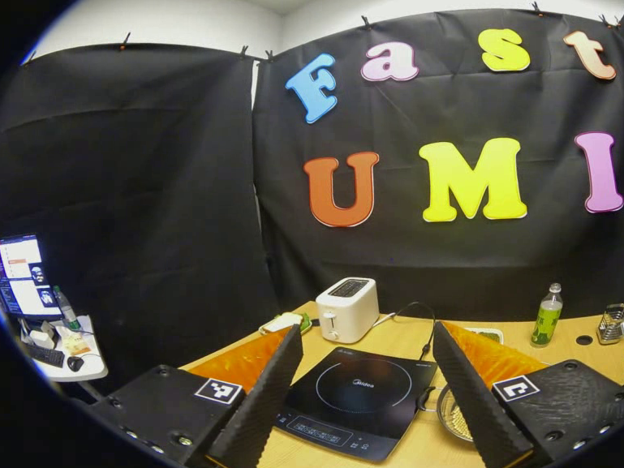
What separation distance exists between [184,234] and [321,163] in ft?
2.077

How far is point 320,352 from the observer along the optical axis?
0.658 meters

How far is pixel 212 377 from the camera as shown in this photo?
91 mm

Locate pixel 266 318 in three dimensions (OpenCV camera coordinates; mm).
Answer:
(-227, 441, 1147)

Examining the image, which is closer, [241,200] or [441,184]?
[441,184]

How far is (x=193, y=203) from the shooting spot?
977 millimetres

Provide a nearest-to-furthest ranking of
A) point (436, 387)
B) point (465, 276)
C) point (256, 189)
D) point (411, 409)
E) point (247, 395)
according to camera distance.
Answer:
1. point (247, 395)
2. point (411, 409)
3. point (436, 387)
4. point (465, 276)
5. point (256, 189)

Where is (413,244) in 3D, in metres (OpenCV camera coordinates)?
(0.333, 0.043, 0.811)

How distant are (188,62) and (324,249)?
119.0 centimetres

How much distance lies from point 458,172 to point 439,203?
130 millimetres

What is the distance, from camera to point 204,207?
1008 millimetres

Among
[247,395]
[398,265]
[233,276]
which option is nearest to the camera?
[247,395]

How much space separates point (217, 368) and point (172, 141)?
1088 millimetres

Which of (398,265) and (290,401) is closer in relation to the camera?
(290,401)

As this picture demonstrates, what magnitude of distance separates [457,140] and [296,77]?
811 mm

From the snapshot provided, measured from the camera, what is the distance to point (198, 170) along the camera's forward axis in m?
0.986

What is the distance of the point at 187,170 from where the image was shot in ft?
3.145

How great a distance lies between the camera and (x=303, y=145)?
3.370 feet

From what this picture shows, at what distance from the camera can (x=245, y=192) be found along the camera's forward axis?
1118 millimetres

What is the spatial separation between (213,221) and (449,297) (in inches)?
37.30

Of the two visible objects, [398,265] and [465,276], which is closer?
[465,276]

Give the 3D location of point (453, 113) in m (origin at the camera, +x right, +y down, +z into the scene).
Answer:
(0.441, -0.449, 0.670)

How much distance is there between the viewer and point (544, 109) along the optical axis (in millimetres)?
474
